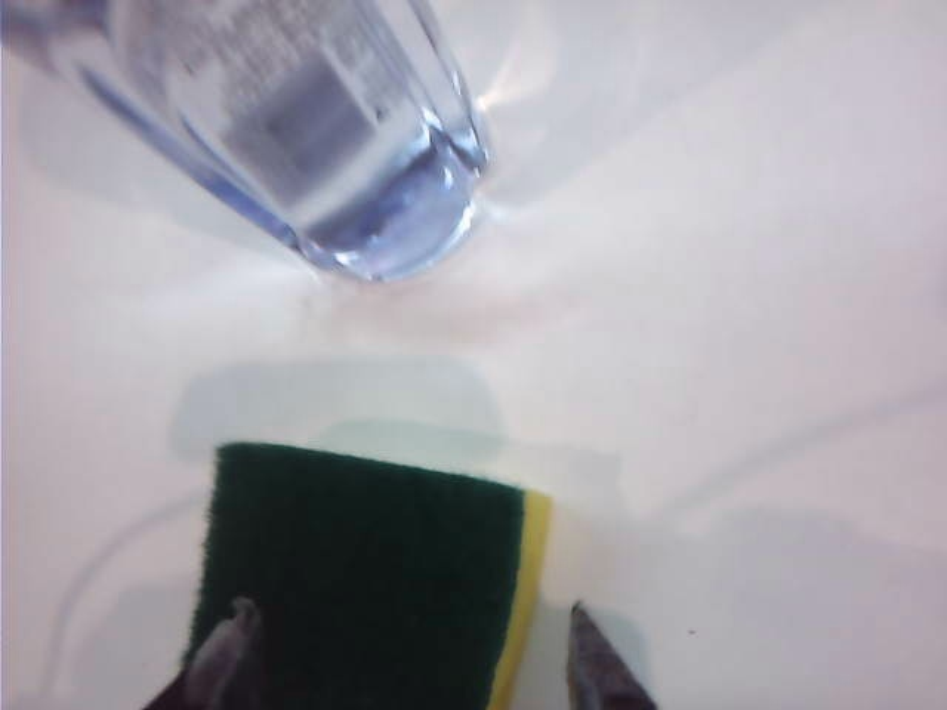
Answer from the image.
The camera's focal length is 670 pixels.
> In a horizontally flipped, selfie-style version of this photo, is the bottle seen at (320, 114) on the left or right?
right
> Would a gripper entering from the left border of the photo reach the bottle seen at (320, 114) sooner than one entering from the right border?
yes
